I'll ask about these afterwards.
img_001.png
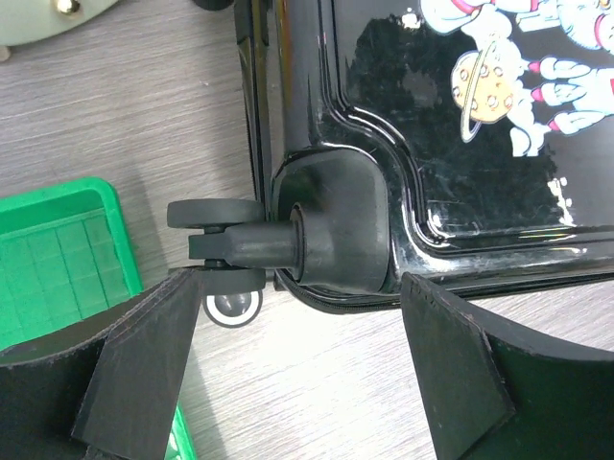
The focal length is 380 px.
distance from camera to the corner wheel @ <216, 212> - 191 millimeters
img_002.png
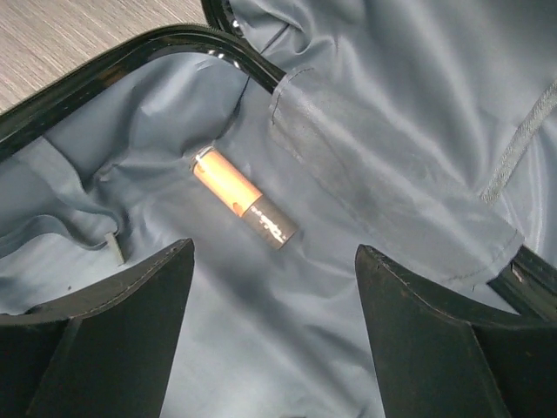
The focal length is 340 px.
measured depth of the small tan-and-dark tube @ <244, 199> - 312 millimeters
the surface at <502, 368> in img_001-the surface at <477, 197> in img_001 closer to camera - The surface at <502, 368> in img_001
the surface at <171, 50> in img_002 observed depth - 257 millimeters
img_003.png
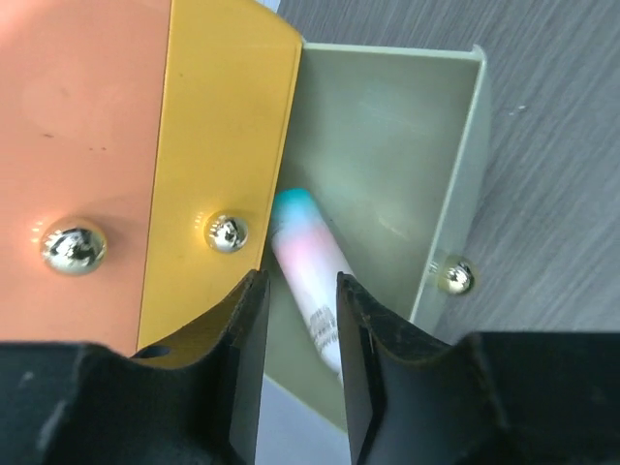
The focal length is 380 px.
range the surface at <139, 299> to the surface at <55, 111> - 91 millimeters
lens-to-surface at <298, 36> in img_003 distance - 205 millimeters
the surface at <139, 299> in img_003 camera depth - 187 millimeters
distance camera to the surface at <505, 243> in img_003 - 244 millimeters
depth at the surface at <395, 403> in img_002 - 100 millimeters
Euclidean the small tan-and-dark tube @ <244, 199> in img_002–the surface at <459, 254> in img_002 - 179 millimeters
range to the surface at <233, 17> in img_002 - 276 millimeters
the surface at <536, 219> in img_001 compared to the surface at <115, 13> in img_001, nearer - The surface at <536, 219> in img_001
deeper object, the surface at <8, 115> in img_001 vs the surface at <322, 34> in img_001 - The surface at <8, 115> in img_001
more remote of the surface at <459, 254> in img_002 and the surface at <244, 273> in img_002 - The surface at <244, 273> in img_002
